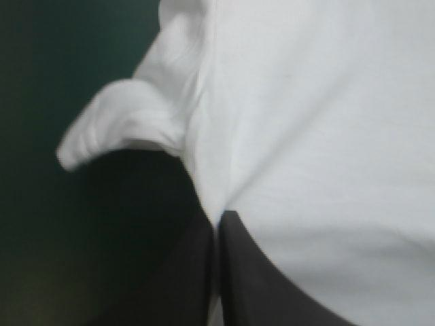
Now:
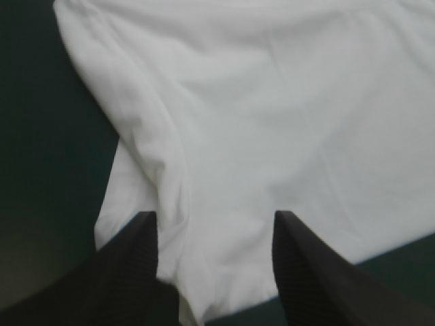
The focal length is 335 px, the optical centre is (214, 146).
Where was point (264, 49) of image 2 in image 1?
out of view
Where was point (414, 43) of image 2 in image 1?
out of view
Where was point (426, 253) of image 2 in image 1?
out of view
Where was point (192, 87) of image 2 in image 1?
out of view
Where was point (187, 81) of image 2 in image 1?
out of view
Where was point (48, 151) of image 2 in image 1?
out of view
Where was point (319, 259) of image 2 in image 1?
on the gripper
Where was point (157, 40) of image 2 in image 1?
out of view
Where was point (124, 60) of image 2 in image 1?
out of view
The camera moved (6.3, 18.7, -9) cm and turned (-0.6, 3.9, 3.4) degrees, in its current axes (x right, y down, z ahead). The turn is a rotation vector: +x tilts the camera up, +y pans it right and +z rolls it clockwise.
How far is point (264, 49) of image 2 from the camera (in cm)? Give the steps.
Match in image 1: out of view, so can't triangulate
Depth by eye: about 29.1 cm
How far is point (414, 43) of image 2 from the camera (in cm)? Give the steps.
Match in image 1: out of view, so can't triangulate
Depth by eye: about 31.6 cm
